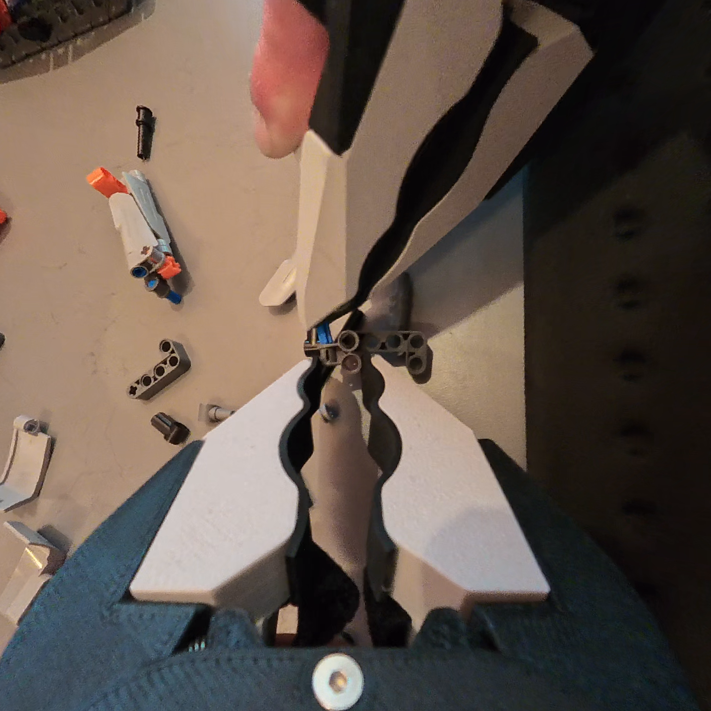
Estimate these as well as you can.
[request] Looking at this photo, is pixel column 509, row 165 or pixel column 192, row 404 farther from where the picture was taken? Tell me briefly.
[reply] I think pixel column 192, row 404.
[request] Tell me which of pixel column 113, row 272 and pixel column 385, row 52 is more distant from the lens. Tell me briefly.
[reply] I think pixel column 113, row 272.
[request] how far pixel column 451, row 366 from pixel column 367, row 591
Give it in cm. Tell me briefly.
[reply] ~9.0 cm
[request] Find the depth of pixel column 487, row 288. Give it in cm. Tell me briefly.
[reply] Around 15.8 cm.
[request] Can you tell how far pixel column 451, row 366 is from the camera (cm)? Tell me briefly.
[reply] About 15.5 cm.
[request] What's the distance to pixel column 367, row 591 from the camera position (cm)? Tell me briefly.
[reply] I'd say 14.3 cm.
